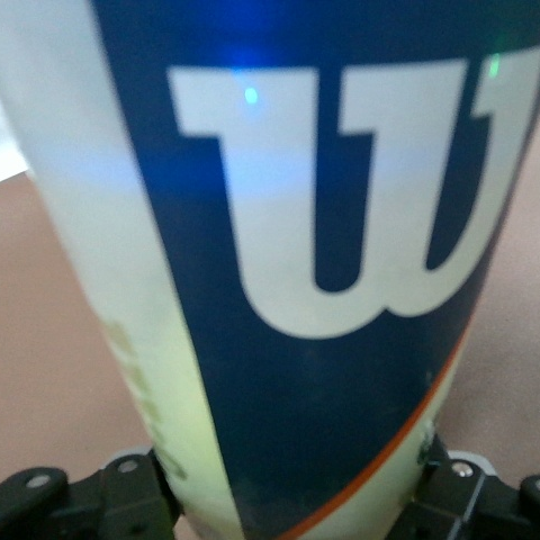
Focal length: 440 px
Q1. camera view, up or down, to get the fingers pointed at the can
A1. In my own camera frame, to point at the can I have to go up.

